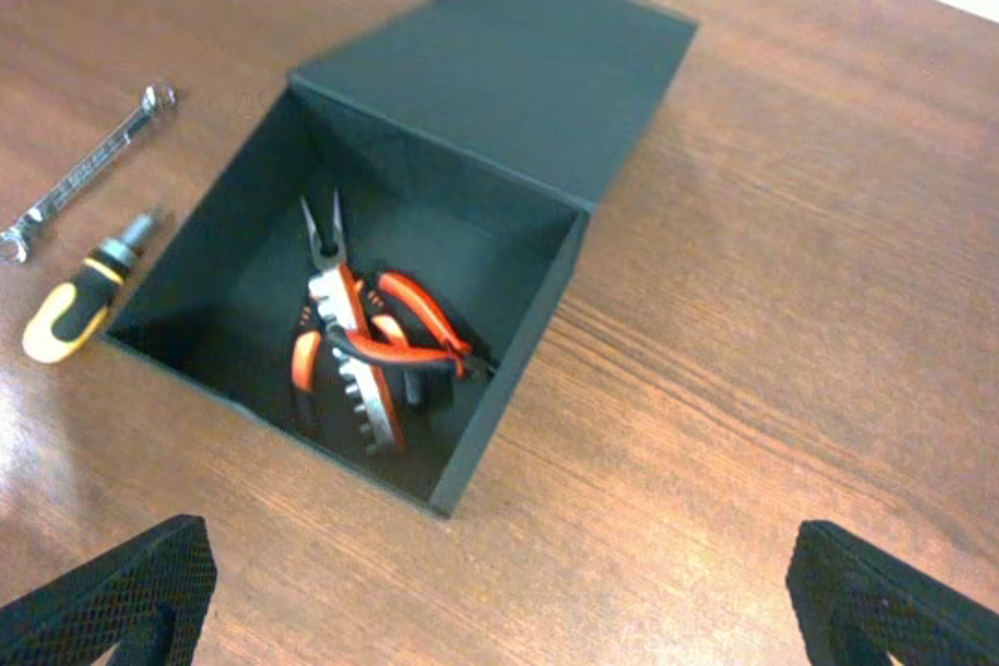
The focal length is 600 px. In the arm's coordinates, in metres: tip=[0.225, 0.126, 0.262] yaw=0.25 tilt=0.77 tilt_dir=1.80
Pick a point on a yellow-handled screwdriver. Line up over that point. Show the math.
Yellow-handled screwdriver: at (74, 308)
Where the gripper would land: (490, 548)
Gap right in the image: about -0.259 m
Gap up in the image: about 0.136 m
Image right, in the arm's axes = (cos(yaw), sin(yaw)) = (cos(0.25), sin(0.25)) = (0.969, 0.247)
Image up, in the arm's axes = (-sin(yaw), cos(yaw)) = (-0.247, 0.969)
Move = gap right * image right + gap up * image up = -0.259 * (0.969, 0.247) + 0.136 * (-0.247, 0.969) = (-0.285, 0.068) m
Goal = tip + move = (0.225, 0.126) + (-0.285, 0.068) = (-0.060, 0.194) m
Length of the move = sqrt((-0.285)^2 + 0.068^2) = 0.293 m
Lined up to begin with (within 0.02 m)? 0.293 >= 0.02, so no
